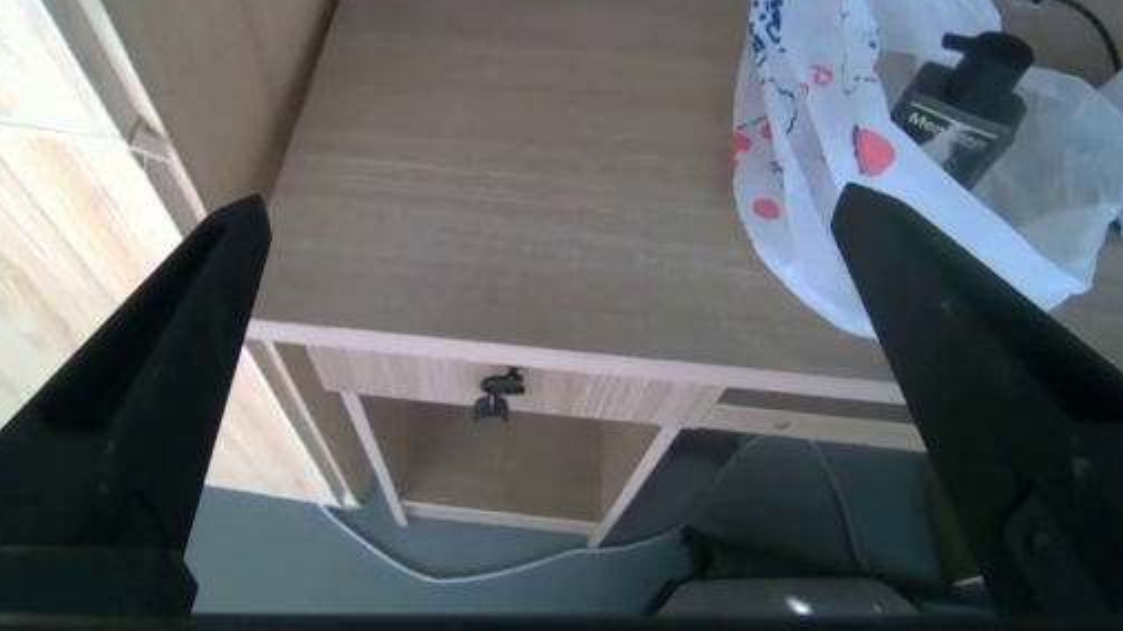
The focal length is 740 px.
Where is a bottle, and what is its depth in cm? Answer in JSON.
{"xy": [960, 111], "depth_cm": 40.9}
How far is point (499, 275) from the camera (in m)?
0.46
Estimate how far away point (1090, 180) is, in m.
0.44
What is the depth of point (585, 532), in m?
1.01
